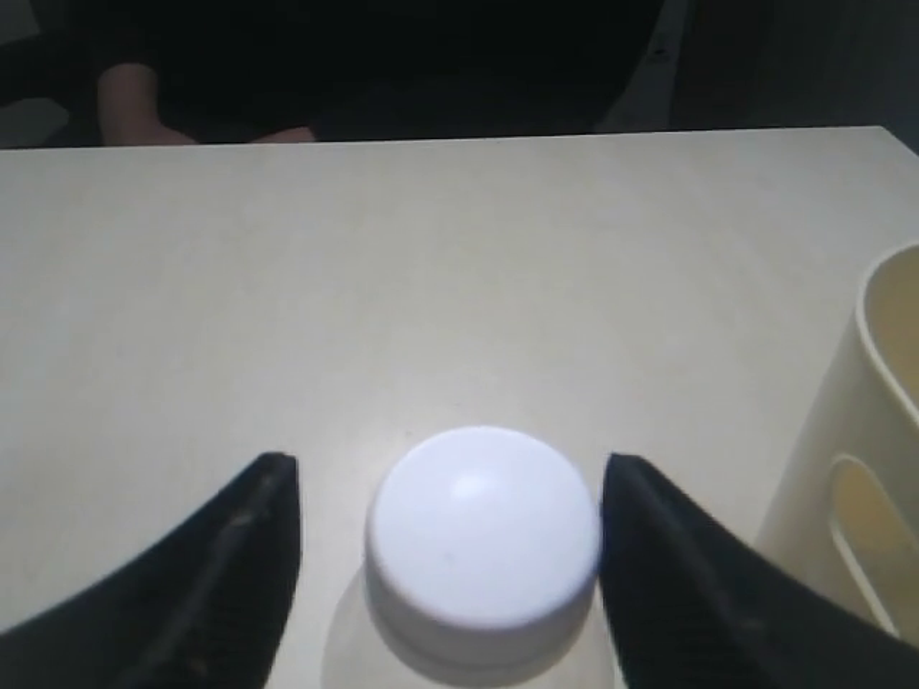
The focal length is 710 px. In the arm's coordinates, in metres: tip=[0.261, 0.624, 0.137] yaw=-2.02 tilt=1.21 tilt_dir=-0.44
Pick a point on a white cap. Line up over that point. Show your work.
White cap: at (481, 538)
Where the gripper would land: (453, 502)
Gap right in the image ~ 0.005 m
Gap up in the image ~ -0.008 m
Image right, in the arm's axes = (cos(yaw), sin(yaw)) = (cos(-2.02), sin(-2.02)) = (-0.434, -0.901)
Image up, in the arm's axes = (-sin(yaw), cos(yaw)) = (0.901, -0.434)
Move = gap right * image right + gap up * image up = 0.005 * (-0.434, -0.901) + (-0.008) * (0.901, -0.434) = (-0.009, -0.001) m
Target = tip + move = (0.261, 0.624) + (-0.009, -0.001) = (0.252, 0.623) m
Length of the move = sqrt((-0.009)**2 + (-0.001)**2) = 0.009 m
Lined up before the move (within 0.02 m)? 0.009 < 0.02, so yes
